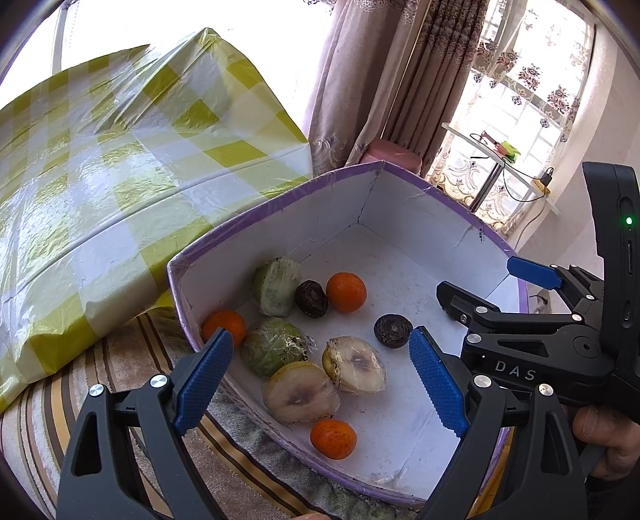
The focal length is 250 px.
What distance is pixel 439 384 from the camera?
2.96 inches

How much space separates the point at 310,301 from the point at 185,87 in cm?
35.9

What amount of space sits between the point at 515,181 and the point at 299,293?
1860 mm

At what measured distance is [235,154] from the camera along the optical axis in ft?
0.817

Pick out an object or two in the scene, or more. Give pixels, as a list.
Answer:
- film-wrapped cut fruit [300,394]

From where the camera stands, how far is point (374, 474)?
166 mm

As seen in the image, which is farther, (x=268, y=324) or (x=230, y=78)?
(x=230, y=78)

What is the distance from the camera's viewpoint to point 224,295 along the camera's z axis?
215 millimetres

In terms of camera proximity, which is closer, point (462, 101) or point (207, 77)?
point (207, 77)

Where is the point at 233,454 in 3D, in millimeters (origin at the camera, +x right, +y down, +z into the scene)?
(-45, 97, 94)

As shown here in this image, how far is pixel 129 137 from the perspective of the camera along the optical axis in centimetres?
24.1

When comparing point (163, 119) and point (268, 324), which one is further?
point (163, 119)

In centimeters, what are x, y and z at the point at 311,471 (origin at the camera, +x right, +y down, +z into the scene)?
(-0.6, 11.6, 10.4)

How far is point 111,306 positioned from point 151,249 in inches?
1.97

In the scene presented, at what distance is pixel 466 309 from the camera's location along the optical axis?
12.5 centimetres

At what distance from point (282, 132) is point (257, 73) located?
0.108 metres

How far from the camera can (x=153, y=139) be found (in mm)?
245

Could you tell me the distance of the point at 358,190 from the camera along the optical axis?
32.0 cm
